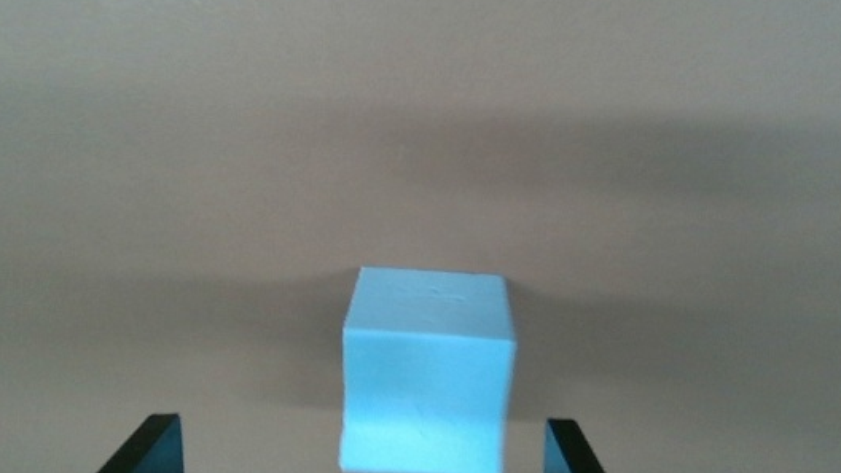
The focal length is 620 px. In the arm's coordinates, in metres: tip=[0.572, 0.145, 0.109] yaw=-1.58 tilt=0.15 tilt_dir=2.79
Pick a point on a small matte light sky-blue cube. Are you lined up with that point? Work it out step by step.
Small matte light sky-blue cube: at (429, 340)
Going straight down, the gripper lands at: (385, 338)
Gap right in the picture ~ 0.016 m
Gap up in the picture ~ -0.001 m
Picture right, in the arm's axes = (cos(yaw), sin(yaw)) = (cos(-1.58), sin(-1.58)) = (-0.009, -1.000)
Picture up, in the arm's axes = (-sin(yaw), cos(yaw)) = (1.000, -0.009)
Move = gap right * picture right + gap up * picture up = 0.016 * (-0.009, -1.000) + (-0.001) * (1.000, -0.009) = (-0.001, -0.016) m
Target = tip + move = (0.572, 0.145) + (-0.001, -0.016) = (0.571, 0.129) m
Distance to move = sqrt((-0.001)**2 + (-0.016)**2) = 0.016 m
Lined up (within 0.02 m)? 0.016 < 0.02, so yes
